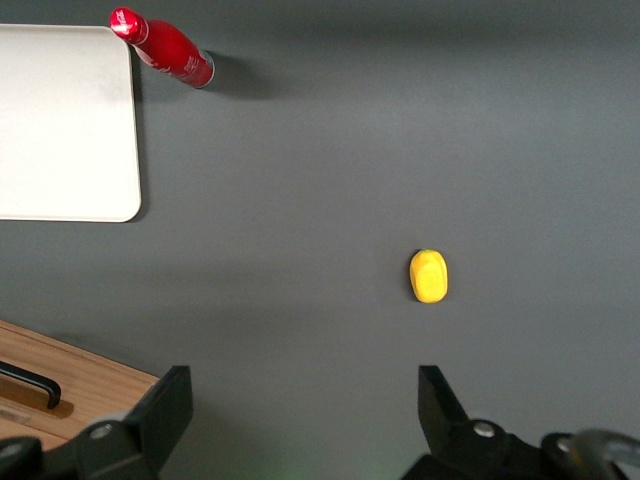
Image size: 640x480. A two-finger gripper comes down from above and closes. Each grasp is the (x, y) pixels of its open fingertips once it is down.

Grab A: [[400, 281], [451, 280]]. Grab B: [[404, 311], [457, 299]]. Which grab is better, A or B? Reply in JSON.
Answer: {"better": "A", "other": "slips"}

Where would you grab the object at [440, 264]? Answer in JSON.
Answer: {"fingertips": [[402, 275], [449, 272]]}

